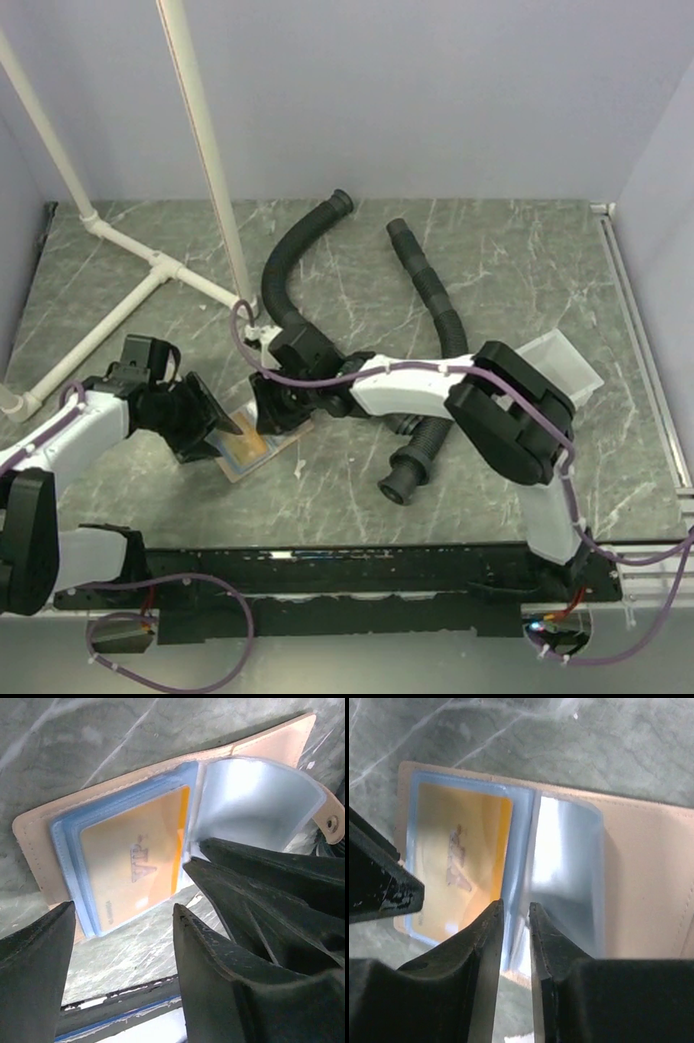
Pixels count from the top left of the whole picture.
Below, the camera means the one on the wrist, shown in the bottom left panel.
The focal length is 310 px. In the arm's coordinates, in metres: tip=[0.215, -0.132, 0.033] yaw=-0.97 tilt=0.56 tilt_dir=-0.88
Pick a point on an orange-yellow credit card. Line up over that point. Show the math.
Orange-yellow credit card: at (134, 860)
Where the gripper would land: (106, 884)
Offset right in the image ≈ 0.016 m
Offset up in the image ≈ 0.010 m
Image right, in the arm's axes = (cos(yaw), sin(yaw)) = (cos(-0.97), sin(-0.97)) = (0.565, -0.825)
Image up, in the arm's axes = (-sin(yaw), cos(yaw)) = (0.825, 0.565)
Move = offset right × image right + offset up × image up = 0.016 × (0.565, -0.825) + 0.010 × (0.825, 0.565) = (0.017, -0.008) m
Target = tip + move = (0.215, -0.132) + (0.017, -0.008) = (0.232, -0.140) m
Length of the move = √(0.017² + (-0.008)²) = 0.019 m
Already lined up (within 0.02 m)? 0.019 < 0.02, so yes
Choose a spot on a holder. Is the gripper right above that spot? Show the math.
Holder: at (256, 798)
Where the gripper would land: (106, 884)
Offset right in the image ≈ 0.091 m
Offset up in the image ≈ 0.024 m
Image right, in the arm's axes = (cos(yaw), sin(yaw)) = (cos(-0.97), sin(-0.97)) = (0.565, -0.825)
Image up, in the arm's axes = (-sin(yaw), cos(yaw)) = (0.825, 0.565)
Move = offset right × image right + offset up × image up = 0.091 × (0.565, -0.825) + 0.024 × (0.825, 0.565) = (0.071, -0.062) m
Target = tip + move = (0.215, -0.132) + (0.071, -0.062) = (0.286, -0.194) m
Length of the move = √(0.071² + (-0.062)²) = 0.094 m
Lined up (within 0.02 m)? 0.094 ≥ 0.02, so no
